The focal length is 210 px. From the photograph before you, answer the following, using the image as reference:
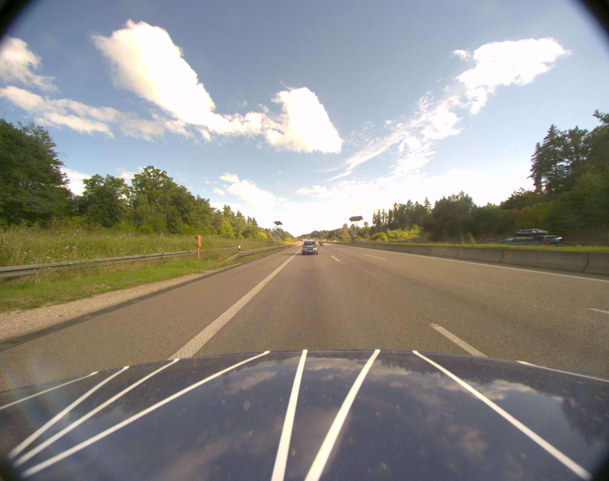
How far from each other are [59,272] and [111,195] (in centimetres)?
4472

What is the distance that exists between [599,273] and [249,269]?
15.0 metres

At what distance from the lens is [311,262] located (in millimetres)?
16451

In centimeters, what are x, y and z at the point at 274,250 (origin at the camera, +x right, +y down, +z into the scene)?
(-482, 125, 3302)

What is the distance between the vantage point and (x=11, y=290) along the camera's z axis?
20.8 feet

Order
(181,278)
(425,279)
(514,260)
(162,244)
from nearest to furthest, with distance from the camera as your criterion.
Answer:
(425,279) → (181,278) → (514,260) → (162,244)

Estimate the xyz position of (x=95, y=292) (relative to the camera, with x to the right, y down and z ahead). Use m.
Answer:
(-6.58, 1.55, 6.68)

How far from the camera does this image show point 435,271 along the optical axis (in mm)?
10420

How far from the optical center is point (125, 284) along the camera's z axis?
7907mm

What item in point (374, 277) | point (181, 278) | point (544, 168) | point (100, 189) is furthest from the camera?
point (544, 168)

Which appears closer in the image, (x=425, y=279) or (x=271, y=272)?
(x=425, y=279)

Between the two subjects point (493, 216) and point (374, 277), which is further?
point (493, 216)

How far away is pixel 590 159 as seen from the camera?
5909 cm

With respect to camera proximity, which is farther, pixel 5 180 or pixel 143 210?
pixel 143 210

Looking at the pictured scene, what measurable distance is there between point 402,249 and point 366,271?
51.0ft

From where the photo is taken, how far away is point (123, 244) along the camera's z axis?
15425 millimetres

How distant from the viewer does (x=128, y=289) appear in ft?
24.4

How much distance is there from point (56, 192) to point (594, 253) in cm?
4821

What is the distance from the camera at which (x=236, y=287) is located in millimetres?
7998

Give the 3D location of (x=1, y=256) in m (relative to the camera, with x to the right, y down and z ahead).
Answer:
(-12.43, 0.55, 8.75)

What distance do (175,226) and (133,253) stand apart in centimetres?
5418

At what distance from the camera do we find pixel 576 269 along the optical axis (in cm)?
842

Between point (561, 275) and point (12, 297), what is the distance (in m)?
18.1
